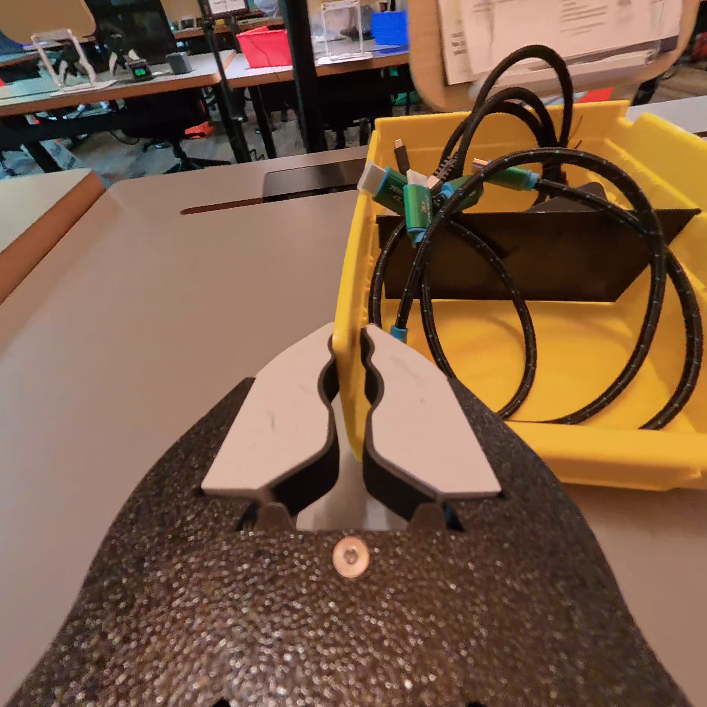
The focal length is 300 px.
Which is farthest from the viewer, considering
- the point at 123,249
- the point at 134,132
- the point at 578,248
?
the point at 134,132

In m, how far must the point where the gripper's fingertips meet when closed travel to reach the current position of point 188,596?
0.112

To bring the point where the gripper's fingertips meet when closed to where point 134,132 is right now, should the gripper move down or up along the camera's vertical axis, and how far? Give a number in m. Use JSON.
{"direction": "up", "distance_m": 1.290}

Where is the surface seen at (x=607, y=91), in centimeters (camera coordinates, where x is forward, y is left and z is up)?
(48.2, -41.2, 42.5)

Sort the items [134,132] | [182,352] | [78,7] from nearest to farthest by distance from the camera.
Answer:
[182,352], [78,7], [134,132]

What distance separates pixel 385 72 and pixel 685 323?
173.6 centimetres

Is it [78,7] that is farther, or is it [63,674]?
[78,7]

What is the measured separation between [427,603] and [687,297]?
0.745 feet

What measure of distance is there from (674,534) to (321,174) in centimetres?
53.3

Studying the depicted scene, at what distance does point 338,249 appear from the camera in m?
0.331

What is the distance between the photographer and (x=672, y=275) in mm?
174

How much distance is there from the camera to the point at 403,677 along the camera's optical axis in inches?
1.48

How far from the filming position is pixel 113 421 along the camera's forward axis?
213mm

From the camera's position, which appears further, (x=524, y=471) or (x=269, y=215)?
(x=269, y=215)

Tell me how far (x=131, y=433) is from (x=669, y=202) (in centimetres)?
39.4

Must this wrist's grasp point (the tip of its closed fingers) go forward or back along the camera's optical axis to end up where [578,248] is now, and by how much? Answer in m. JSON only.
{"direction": "forward", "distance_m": 0.059}

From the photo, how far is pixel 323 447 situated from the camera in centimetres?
7.2

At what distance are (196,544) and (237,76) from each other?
5.613 feet

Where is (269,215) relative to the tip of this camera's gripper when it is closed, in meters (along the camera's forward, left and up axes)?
(0.253, 0.111, 0.173)

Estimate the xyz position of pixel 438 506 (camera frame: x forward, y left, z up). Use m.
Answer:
(0.060, -0.017, -0.031)

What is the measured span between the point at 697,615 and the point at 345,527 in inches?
6.12

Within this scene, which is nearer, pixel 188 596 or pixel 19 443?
pixel 188 596

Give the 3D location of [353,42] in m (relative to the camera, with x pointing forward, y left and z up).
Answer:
(1.557, -0.001, 1.630)

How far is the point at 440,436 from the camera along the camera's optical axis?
7.5cm

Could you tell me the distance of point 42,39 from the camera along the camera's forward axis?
114.2 centimetres

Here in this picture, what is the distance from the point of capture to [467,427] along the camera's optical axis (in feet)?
0.254

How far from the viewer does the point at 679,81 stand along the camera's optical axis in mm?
3049
